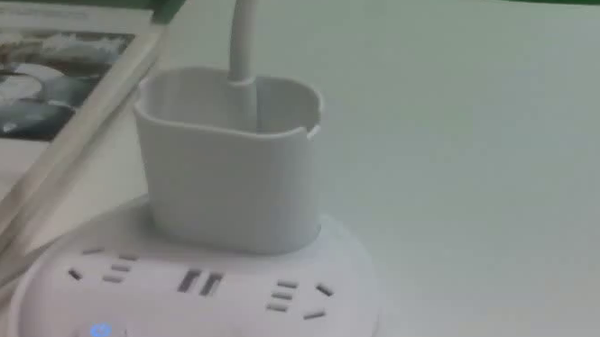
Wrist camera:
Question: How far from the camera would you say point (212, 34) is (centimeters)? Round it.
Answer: 54 centimeters

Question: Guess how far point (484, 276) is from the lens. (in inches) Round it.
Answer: 14 inches

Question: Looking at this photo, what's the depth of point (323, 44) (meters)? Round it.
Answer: 0.53 meters

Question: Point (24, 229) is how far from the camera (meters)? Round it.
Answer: 0.38 meters

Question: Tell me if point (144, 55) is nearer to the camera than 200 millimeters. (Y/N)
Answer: N

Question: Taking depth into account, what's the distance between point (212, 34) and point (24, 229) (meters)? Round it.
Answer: 0.21 meters

